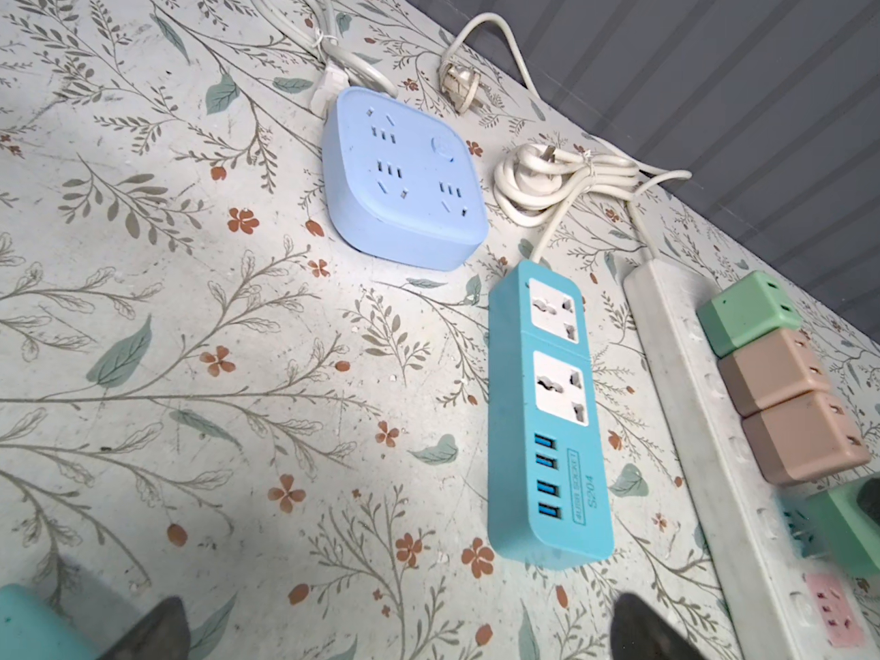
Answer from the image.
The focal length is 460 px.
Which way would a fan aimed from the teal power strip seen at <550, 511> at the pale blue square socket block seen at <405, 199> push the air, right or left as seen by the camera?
Left.

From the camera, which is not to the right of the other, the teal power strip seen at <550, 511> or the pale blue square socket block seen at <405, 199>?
The pale blue square socket block.

